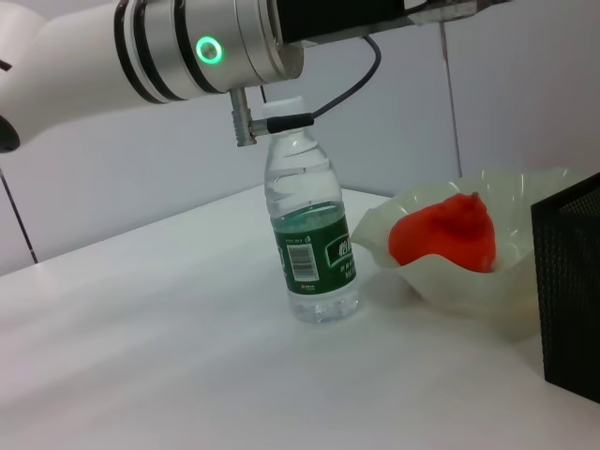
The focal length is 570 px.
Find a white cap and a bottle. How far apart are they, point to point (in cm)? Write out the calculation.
White cap: pixel (291, 107), depth ≈ 40.9 cm
Bottle: pixel (303, 191), depth ≈ 42.2 cm
Gap in the image plane ≈ 6.1 cm
Depth gap = 42.2 - 40.9 = 1.3 cm
Straight-line distance = √(gap in the image plane² + depth gap²) = √(6.1² + 1.3²) = 6.2 cm
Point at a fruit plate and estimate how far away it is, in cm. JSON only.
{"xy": [457, 290], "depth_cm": 40.3}
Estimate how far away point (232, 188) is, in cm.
91.9
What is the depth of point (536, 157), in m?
0.535
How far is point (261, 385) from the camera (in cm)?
39.4
